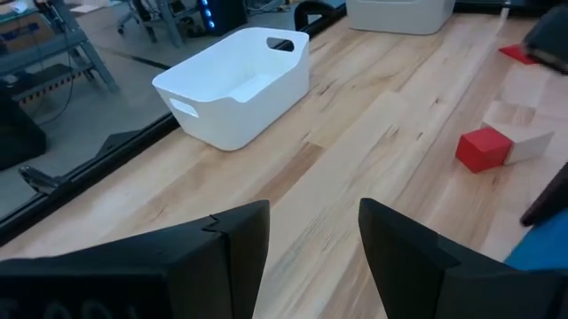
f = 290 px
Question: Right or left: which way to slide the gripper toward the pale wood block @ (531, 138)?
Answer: Right

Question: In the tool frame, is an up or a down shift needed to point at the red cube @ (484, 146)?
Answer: Down

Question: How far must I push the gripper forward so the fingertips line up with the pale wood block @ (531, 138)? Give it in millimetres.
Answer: 162 millimetres

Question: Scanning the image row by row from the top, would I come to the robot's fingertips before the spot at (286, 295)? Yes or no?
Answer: Yes

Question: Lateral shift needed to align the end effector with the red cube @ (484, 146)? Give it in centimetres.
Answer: Right: 17.5 centimetres

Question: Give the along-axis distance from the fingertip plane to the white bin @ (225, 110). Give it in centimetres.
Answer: 23.6 centimetres

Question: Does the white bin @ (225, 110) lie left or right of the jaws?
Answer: Left

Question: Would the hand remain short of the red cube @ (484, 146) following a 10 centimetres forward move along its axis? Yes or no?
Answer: Yes

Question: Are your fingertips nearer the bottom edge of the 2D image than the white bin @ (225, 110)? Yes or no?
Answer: Yes

